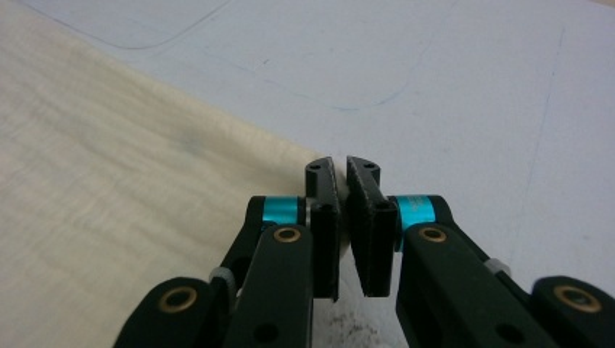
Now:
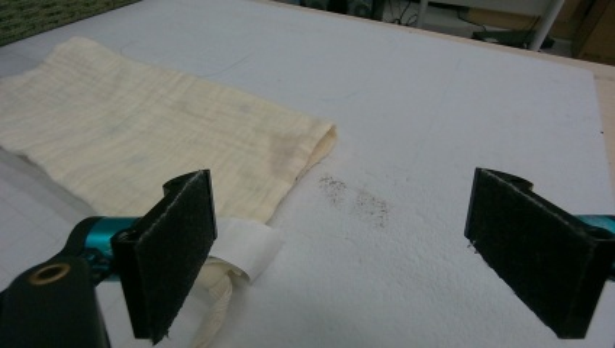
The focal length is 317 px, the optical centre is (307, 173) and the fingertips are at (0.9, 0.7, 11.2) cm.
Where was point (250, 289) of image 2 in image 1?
out of view
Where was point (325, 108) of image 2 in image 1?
[343, 125]
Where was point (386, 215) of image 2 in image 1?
out of view
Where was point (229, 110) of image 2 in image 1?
[165, 150]
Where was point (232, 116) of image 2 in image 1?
[169, 164]
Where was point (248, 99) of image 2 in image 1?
[198, 120]
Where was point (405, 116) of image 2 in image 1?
[482, 155]
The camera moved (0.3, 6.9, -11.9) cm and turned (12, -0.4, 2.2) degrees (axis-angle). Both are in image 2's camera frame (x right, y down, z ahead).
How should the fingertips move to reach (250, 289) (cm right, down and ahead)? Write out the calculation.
Match in image 1: out of view, so can't triangulate
Depth by eye ~ 15.6 cm
Right of the camera = (x - centre x) * depth / focal length = (250 - 307) * 15.6 / 317 = -2.8 cm
Down from the camera = (y - centre y) * depth / focal length = (289 - 173) * 15.6 / 317 = 5.7 cm
Offset = (right, down, depth) - fingertips = (-2.8, 5.7, 15.6) - (0.9, 0.7, 11.2) = (-3.7, 5.0, 4.4) cm
Would the fingertips close on that exact spot? no
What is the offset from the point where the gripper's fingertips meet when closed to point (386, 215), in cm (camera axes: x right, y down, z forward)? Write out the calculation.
Match in image 1: out of view, so can't triangulate
Depth by eye ~ 18.9 cm
Right of the camera = (x - centre x) * depth / focal length = (386 - 307) * 18.9 / 317 = 4.7 cm
Down from the camera = (y - centre y) * depth / focal length = (215 - 173) * 18.9 / 317 = 2.5 cm
Offset = (right, down, depth) - fingertips = (4.7, 2.5, 18.9) - (0.9, 0.7, 11.2) = (3.8, 1.8, 7.7) cm
Would the fingertips close on that exact spot? no
